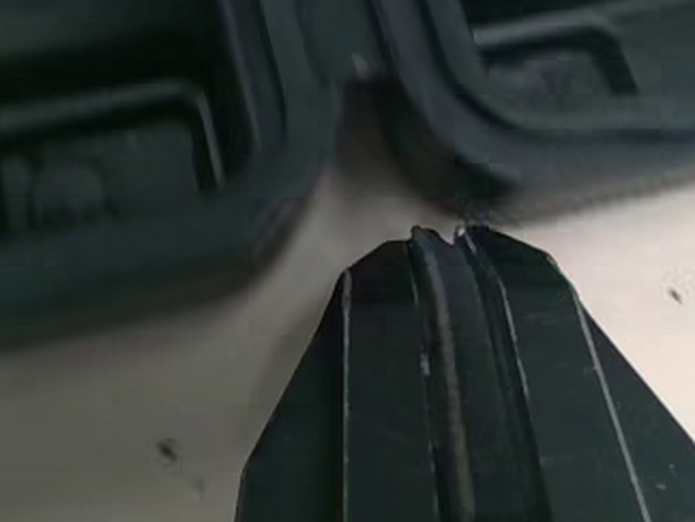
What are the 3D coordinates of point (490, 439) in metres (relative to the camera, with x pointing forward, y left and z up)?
(0.063, -0.011, -0.013)

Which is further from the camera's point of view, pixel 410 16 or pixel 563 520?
pixel 410 16

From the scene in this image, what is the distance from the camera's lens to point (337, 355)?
0.07 meters

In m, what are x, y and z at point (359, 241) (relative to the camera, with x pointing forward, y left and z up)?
(0.107, -0.002, 0.003)

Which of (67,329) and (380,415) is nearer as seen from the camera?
(380,415)

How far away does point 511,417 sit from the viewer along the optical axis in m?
0.07

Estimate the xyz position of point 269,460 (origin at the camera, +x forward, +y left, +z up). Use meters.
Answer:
(0.064, 0.006, -0.015)

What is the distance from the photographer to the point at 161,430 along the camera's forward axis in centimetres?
10.0

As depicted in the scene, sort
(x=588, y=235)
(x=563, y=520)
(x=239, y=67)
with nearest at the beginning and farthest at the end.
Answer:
1. (x=563, y=520)
2. (x=239, y=67)
3. (x=588, y=235)

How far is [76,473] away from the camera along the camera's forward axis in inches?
3.88

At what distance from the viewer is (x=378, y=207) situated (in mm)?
107

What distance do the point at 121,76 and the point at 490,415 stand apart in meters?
0.06

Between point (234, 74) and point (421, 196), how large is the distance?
0.097 ft

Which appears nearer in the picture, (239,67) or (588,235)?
(239,67)

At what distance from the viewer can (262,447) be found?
0.07 m

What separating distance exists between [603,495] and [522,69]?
6.3cm

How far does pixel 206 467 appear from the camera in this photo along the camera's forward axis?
0.327ft

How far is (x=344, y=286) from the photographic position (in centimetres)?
8.0

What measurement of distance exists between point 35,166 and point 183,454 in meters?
0.04

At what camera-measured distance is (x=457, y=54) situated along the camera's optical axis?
0.09 metres

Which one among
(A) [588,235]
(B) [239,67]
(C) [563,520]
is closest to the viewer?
(C) [563,520]
